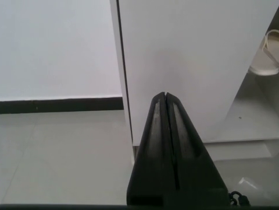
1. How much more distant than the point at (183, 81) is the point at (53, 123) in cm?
32.2 centimetres
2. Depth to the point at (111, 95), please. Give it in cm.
59.3 centimetres
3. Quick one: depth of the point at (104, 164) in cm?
52.3 centimetres
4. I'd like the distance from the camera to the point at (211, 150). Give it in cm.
53.5 centimetres
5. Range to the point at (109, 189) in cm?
48.1 centimetres
